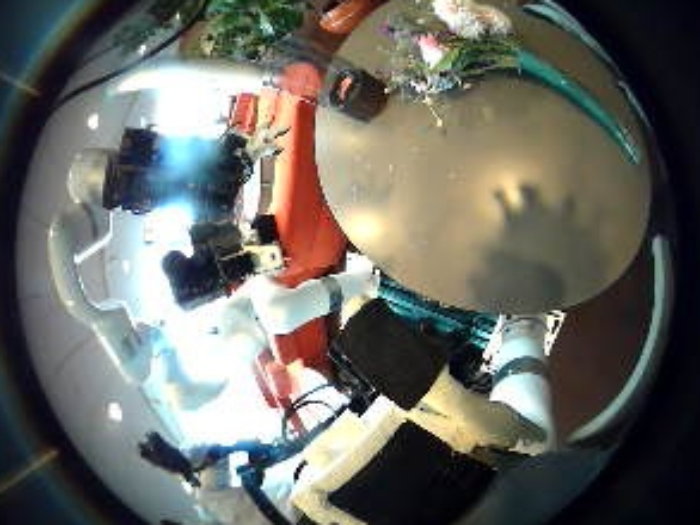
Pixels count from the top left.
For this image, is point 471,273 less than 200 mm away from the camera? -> No.
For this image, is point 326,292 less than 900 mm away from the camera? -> Yes.
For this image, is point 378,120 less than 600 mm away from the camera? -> Yes.
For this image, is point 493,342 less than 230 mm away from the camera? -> No.
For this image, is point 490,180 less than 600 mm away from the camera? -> Yes.
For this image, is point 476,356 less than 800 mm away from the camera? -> Yes.
